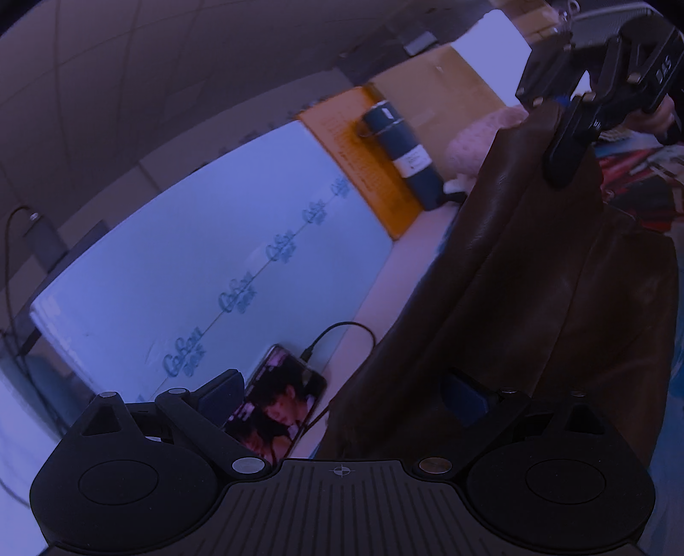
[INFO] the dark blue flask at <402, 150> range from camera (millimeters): 514
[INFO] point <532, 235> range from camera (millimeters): 114
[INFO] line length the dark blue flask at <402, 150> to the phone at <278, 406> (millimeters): 455
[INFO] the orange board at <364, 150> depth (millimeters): 534
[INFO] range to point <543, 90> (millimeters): 135
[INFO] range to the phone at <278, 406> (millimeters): 297
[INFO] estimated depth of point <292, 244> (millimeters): 383
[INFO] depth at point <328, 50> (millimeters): 4053
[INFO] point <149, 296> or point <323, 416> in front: point <149, 296>
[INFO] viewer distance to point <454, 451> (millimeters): 64
